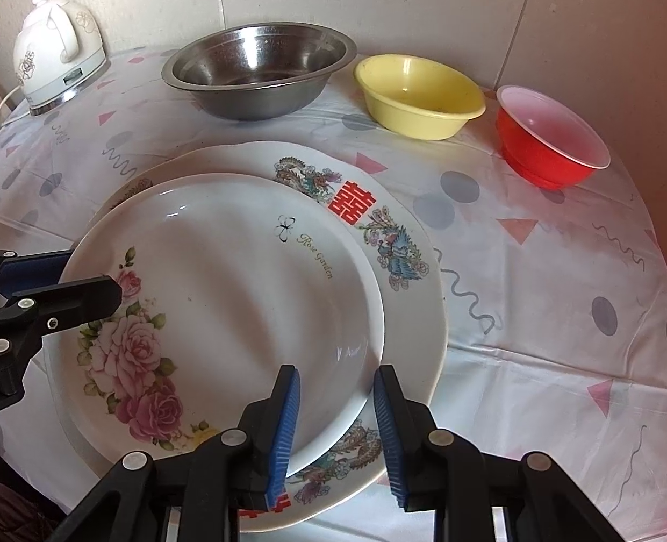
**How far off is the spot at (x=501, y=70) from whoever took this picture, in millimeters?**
349 millimeters

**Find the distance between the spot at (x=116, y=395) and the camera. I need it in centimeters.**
12.1 centimeters

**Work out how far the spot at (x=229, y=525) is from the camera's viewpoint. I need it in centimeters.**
4.8 centimeters

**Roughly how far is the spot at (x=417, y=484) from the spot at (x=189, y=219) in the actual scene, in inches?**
6.2 inches

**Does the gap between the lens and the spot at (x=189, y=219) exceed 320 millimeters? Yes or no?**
no

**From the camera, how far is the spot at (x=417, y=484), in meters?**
0.064 meters

